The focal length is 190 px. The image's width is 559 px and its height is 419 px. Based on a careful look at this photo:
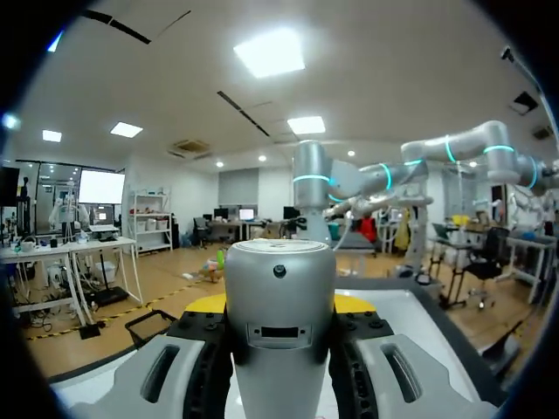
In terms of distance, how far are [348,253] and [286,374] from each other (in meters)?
1.484

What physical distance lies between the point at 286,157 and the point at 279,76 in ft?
10.052

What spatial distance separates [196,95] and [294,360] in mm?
2844

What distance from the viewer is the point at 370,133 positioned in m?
3.176

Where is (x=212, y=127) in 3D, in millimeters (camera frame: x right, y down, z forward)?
(-1335, -1657, 3011)

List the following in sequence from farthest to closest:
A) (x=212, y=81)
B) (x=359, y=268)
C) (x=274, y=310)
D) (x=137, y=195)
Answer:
(x=137, y=195) → (x=212, y=81) → (x=359, y=268) → (x=274, y=310)

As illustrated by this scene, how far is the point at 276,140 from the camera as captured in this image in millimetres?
3800

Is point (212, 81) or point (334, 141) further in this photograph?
point (334, 141)

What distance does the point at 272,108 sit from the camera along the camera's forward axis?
2527 millimetres

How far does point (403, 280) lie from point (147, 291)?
2658mm

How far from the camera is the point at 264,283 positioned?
0.224 ft

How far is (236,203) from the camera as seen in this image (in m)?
5.453

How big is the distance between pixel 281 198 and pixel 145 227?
376.8cm

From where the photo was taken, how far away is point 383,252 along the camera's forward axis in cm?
424.7

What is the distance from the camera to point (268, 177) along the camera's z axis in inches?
208.55

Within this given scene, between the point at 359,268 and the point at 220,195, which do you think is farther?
the point at 220,195

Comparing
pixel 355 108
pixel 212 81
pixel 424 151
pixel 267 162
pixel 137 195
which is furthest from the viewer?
pixel 267 162

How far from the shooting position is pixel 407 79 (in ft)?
4.585

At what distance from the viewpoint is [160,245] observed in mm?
3919

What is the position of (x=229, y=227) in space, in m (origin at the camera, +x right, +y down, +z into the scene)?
(-1.615, 0.336, 5.317)

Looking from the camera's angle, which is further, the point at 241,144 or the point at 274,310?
the point at 241,144

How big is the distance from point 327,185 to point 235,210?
203.91 inches

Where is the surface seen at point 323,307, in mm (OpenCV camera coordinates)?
(17, 40, 73)
